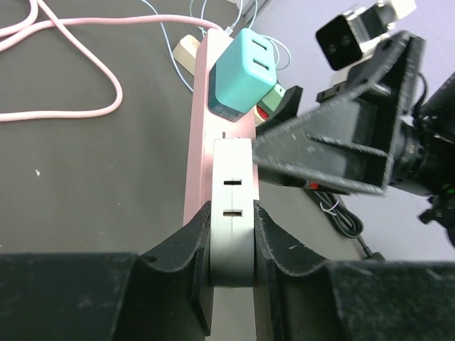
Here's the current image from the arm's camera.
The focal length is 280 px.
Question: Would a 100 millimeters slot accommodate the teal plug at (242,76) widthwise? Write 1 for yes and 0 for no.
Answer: 1

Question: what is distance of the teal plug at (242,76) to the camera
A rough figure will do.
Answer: About 0.17 meters

